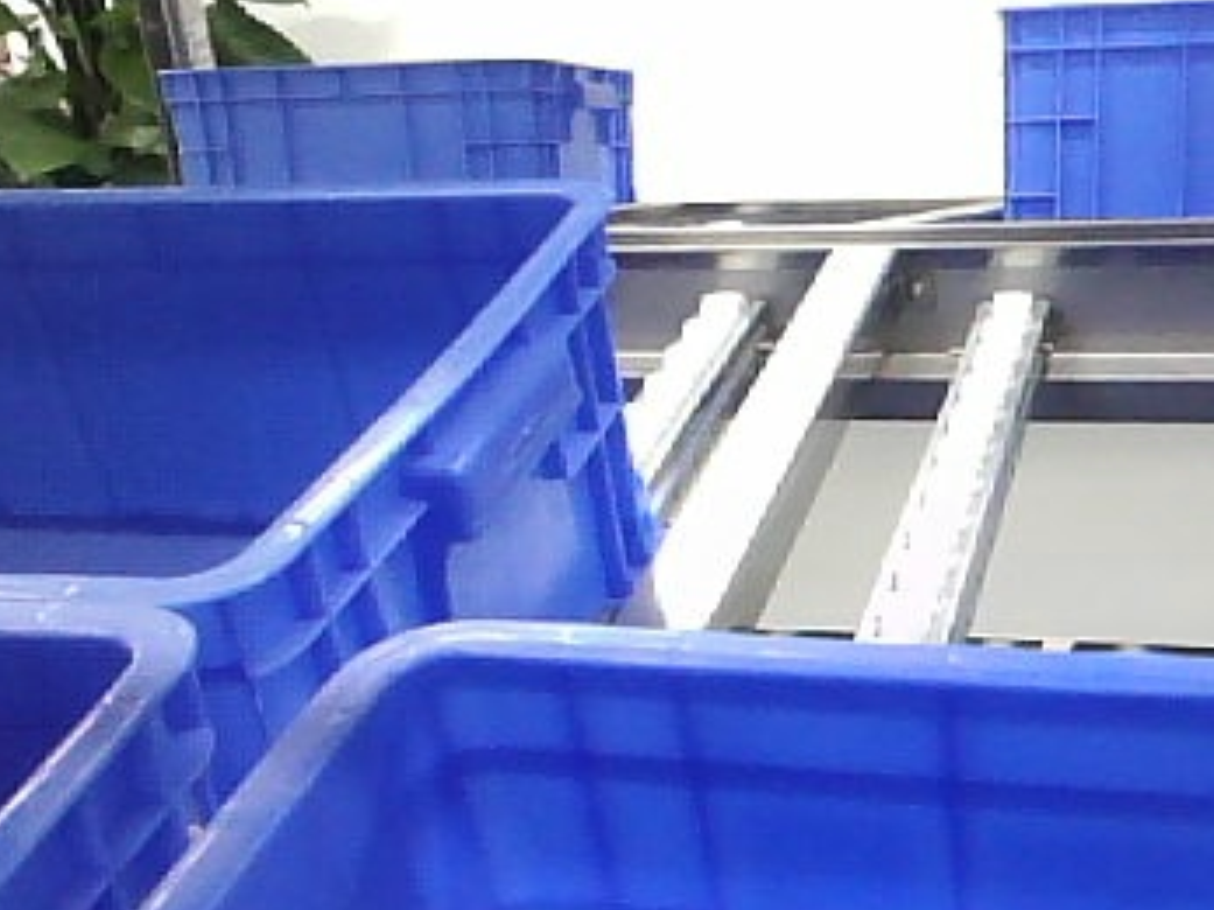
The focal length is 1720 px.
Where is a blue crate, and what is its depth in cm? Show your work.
Location: (407, 120)
Edge pixels: (171, 116), (626, 132)
Size in pixels = sqrt((626 - 171)**2 + (132 - 116)**2) = 455 px
Physical size ~ 49.1 cm
Depth = focal length * physical size / size in pixels = 1720 * 49.1 / 455 = 185.6 cm
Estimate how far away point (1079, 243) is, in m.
1.032
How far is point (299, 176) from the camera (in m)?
1.855
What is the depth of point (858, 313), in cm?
97.1
